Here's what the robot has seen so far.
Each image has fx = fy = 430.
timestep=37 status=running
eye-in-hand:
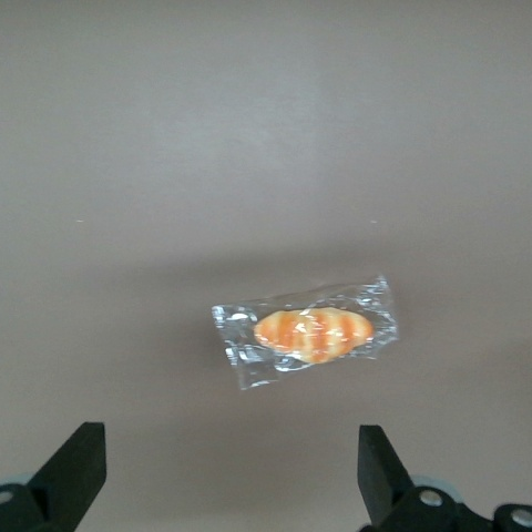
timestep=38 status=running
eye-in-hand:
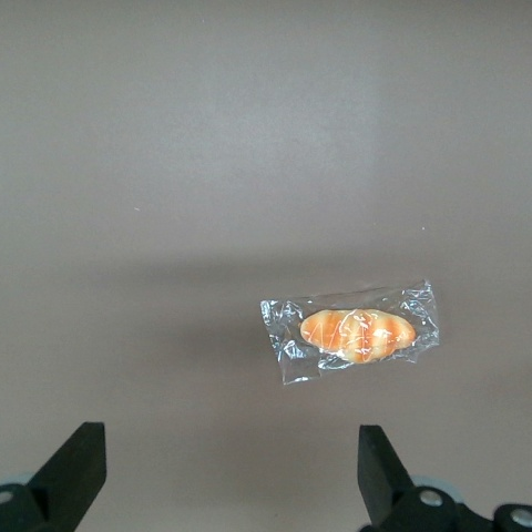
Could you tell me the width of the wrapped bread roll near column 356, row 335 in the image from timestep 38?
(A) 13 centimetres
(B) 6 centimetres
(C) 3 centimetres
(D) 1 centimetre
(B) 6 centimetres
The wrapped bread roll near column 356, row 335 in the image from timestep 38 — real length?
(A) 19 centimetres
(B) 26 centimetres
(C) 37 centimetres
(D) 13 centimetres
(D) 13 centimetres
